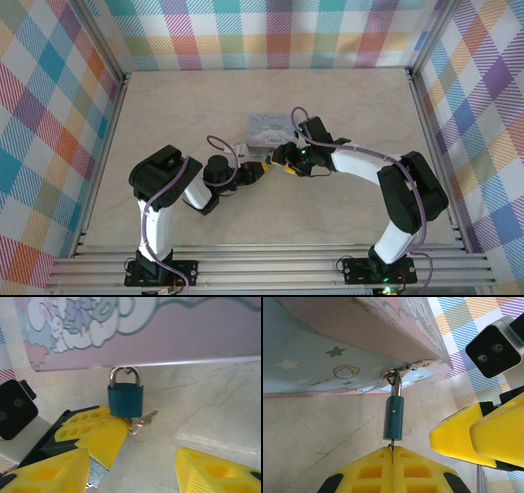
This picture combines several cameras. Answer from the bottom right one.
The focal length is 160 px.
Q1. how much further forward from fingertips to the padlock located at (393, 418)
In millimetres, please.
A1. 5 mm

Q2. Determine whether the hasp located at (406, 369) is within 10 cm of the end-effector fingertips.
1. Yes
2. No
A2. 1

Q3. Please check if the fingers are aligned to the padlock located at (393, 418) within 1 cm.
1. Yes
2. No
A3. 2

